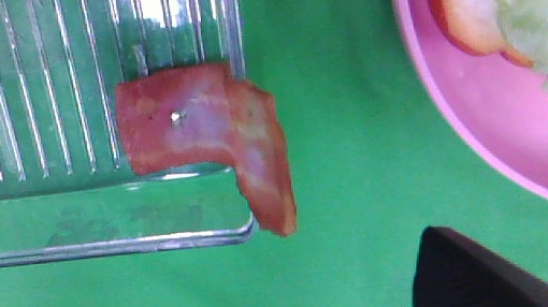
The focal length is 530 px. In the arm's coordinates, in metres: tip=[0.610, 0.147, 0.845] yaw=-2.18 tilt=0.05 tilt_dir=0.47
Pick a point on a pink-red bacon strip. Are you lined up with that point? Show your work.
Pink-red bacon strip: at (184, 115)
Where the gripper would land: (209, 119)
Gap right in the image: about -0.011 m
Gap up in the image: about 0.001 m
Image right, in the arm's axes = (cos(yaw), sin(yaw)) = (cos(-2.18), sin(-2.18)) = (-0.572, -0.820)
Image up, in the arm's axes = (-sin(yaw), cos(yaw)) = (0.820, -0.572)
Move = gap right * image right + gap up * image up = -0.011 * (-0.572, -0.820) + 0.001 * (0.820, -0.572) = (0.007, 0.008) m
New position = tip + move = (0.610, 0.147) + (0.007, 0.008) = (0.617, 0.155) m
Length of the move = sqrt(0.007^2 + 0.008^2) = 0.011 m
Lined up (within 0.02 m)? 0.011 < 0.02, so yes
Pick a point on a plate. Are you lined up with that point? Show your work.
Plate: at (491, 99)
Where the gripper would land: (209, 119)
Gap right in the image: about 0.109 m
Gap up in the image: about 0.015 m
Image right, in the arm's axes = (cos(yaw), sin(yaw)) = (cos(-2.18), sin(-2.18)) = (-0.572, -0.820)
Image up, in the arm's axes = (-sin(yaw), cos(yaw)) = (0.820, -0.572)
Move = gap right * image right + gap up * image up = 0.109 * (-0.572, -0.820) + 0.015 * (0.820, -0.572) = (-0.050, -0.098) m
New position = tip + move = (0.610, 0.147) + (-0.050, -0.098) = (0.560, 0.049) m
Length of the move = sqrt((-0.050)^2 + (-0.098)^2) = 0.110 m
Lined up (within 0.02 m)? 0.110 >= 0.02, so no
